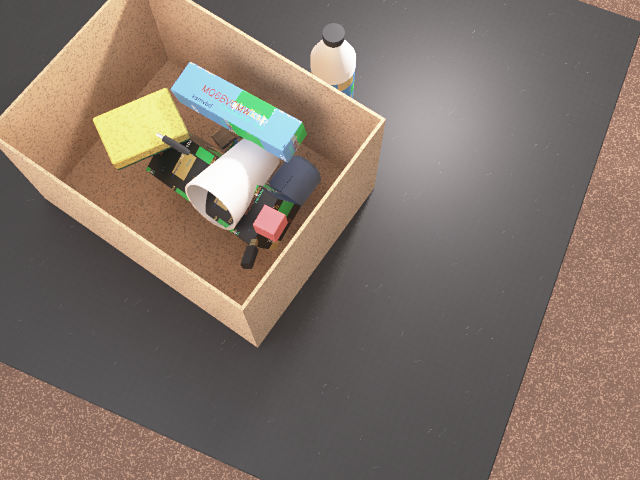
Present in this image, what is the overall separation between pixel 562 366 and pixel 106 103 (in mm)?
1321

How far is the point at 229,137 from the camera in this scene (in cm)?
113.2

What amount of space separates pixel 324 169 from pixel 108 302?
1.235 feet

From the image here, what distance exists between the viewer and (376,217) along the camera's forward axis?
3.789 feet

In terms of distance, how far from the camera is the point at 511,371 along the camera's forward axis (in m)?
1.079

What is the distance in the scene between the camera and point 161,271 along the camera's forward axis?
1.039m

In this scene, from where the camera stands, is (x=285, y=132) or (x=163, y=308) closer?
(x=285, y=132)

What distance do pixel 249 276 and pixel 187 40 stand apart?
35.8cm

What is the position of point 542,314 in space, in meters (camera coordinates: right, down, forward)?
(0.320, 0.107, 1.106)

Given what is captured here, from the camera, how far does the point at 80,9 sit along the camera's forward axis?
1276 millimetres

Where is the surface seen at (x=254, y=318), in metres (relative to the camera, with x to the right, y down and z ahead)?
(-0.082, 0.098, 0.962)

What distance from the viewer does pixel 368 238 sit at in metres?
1.144

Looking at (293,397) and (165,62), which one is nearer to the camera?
(293,397)

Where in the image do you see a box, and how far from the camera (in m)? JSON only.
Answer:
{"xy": [239, 111], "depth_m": 1.003}

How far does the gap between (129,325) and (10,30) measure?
0.547 m

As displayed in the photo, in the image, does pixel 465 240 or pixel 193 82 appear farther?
pixel 465 240

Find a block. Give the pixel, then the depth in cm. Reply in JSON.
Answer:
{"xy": [223, 137], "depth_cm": 113.3}

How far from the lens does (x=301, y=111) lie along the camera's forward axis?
109.1 centimetres

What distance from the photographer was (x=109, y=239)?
43.28 inches
